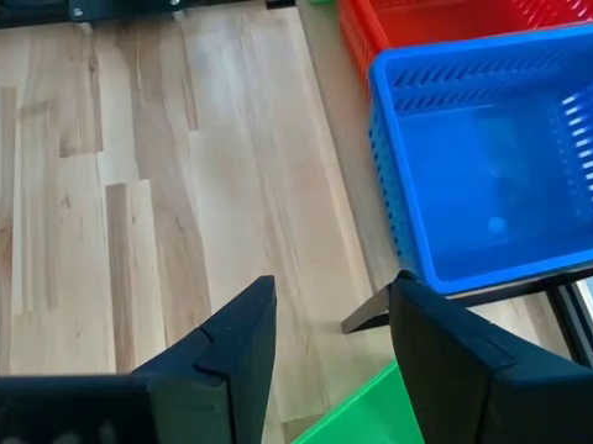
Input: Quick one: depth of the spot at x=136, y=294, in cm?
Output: 37.3 centimeters.
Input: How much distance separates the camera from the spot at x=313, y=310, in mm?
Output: 376 millimeters.
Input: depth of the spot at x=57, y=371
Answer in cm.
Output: 34.6 centimeters.
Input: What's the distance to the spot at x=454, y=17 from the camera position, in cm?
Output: 33.8 centimeters.
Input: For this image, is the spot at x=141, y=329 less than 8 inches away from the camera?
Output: Nope.
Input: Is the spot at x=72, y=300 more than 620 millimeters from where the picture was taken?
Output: Nope.
